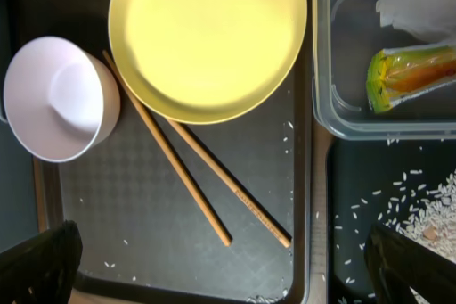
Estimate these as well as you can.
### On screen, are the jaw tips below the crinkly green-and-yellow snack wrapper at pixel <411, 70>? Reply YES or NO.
YES.

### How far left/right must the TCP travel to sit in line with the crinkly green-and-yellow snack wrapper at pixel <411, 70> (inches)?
Something like 6 in right.

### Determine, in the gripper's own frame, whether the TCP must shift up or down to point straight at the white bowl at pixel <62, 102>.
Shift down.

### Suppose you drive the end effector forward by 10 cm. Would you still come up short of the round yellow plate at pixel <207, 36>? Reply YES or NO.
YES.

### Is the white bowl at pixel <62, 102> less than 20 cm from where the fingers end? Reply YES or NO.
NO.

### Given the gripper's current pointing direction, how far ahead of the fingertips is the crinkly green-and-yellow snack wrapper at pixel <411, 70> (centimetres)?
15 cm.

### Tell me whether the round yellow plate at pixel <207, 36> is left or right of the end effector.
Pretty sure it's left.

